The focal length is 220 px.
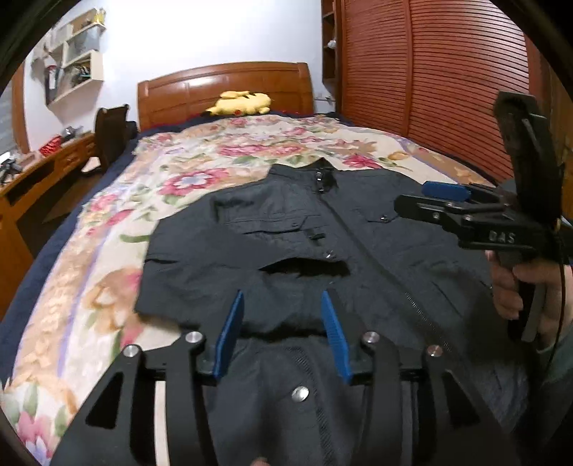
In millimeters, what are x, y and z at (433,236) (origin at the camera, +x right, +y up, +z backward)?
(274, 3, -341)

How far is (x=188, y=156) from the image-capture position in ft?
2.644

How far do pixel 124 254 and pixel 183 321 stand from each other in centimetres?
22.7

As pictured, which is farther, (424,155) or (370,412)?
(424,155)

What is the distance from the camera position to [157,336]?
210 mm

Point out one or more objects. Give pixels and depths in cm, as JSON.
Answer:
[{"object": "floral bedspread", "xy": [107, 251], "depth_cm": 33.4}, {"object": "jacket", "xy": [286, 233], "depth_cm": 35.9}, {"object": "headboard", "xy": [225, 85], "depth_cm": 139.3}]

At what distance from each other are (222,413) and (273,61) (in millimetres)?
2134

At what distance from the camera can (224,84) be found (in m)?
1.386

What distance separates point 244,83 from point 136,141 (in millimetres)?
950

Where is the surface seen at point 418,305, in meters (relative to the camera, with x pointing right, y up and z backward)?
(0.153, -0.078, -0.212)

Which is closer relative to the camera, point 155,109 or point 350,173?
point 350,173

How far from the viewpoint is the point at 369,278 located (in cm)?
26.8

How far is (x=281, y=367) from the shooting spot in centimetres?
18.0

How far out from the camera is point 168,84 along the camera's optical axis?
1242 mm

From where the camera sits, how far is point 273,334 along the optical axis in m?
0.208

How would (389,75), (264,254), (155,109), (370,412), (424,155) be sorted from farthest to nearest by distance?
1. (155,109)
2. (389,75)
3. (424,155)
4. (264,254)
5. (370,412)

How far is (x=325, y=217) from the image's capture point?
398mm

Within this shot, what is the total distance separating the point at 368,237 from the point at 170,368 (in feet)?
1.130
